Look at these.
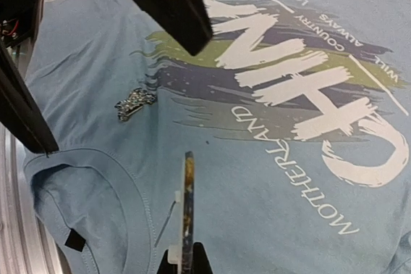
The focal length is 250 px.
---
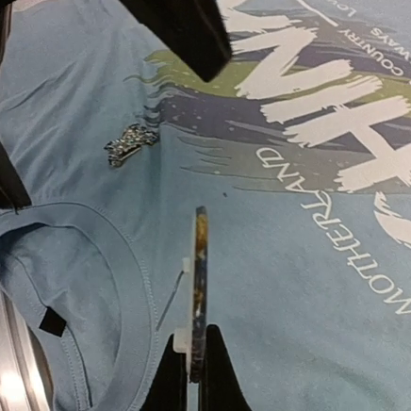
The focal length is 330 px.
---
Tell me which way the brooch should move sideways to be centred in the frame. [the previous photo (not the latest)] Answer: Right.
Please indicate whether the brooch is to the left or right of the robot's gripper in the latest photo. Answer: Left.
